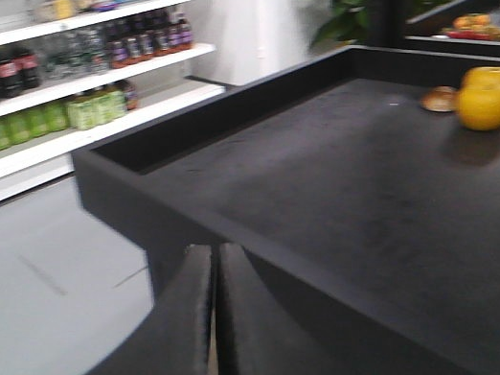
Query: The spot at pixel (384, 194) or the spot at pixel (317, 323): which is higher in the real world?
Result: the spot at pixel (317, 323)
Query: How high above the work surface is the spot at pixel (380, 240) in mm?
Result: 0 mm
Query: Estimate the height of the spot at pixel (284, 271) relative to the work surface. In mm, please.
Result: 69 mm
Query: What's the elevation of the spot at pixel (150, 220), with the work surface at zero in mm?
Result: 32 mm
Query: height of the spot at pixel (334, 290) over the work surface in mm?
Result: 70 mm
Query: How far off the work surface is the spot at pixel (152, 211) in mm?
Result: 49 mm
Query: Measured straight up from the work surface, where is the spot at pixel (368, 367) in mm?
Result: 21 mm
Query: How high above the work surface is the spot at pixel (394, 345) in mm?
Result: 60 mm
